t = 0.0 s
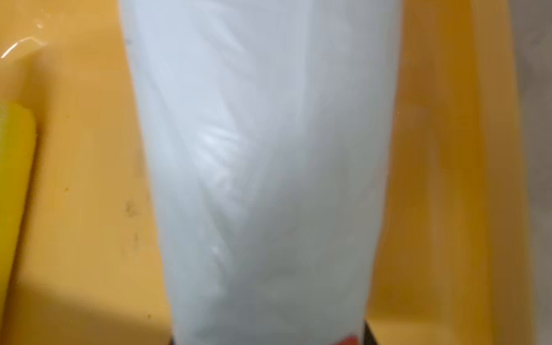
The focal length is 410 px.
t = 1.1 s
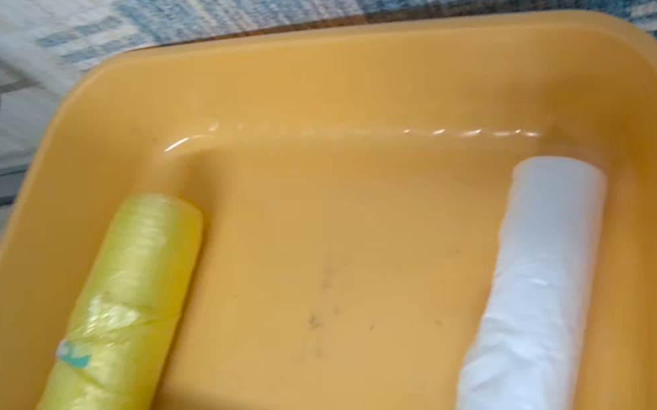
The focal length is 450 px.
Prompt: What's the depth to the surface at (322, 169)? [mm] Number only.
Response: 300

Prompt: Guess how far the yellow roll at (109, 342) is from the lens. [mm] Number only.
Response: 283

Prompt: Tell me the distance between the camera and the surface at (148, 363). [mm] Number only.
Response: 292

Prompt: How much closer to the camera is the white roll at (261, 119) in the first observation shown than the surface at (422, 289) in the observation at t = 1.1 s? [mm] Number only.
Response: 176

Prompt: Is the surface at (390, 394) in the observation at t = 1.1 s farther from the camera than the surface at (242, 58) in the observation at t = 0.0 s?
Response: Yes

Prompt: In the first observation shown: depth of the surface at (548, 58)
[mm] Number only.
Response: 151

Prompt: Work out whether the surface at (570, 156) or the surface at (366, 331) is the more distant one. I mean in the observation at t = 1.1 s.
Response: surface at (366, 331)

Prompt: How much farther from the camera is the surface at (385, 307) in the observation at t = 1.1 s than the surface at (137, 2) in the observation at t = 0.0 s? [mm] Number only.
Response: 184

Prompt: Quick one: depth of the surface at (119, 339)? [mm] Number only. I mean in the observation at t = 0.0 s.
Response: 235

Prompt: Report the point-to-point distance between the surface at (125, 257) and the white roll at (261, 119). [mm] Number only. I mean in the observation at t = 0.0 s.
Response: 196

